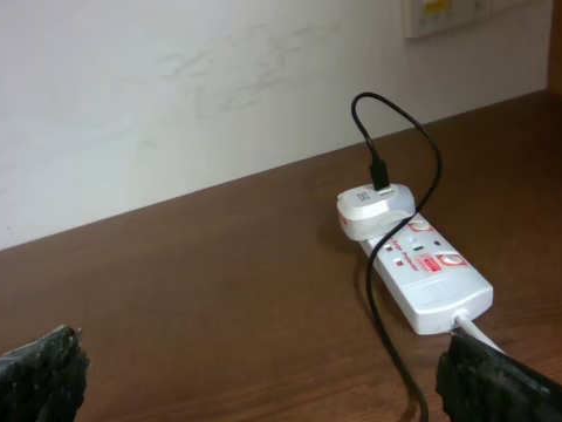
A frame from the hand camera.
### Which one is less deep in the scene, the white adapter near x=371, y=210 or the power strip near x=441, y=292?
power strip

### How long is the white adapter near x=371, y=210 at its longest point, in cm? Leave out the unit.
7.1

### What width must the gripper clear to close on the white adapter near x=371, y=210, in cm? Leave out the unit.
5.1

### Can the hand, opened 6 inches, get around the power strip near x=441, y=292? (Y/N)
Y

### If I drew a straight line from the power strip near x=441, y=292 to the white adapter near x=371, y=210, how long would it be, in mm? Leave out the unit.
97

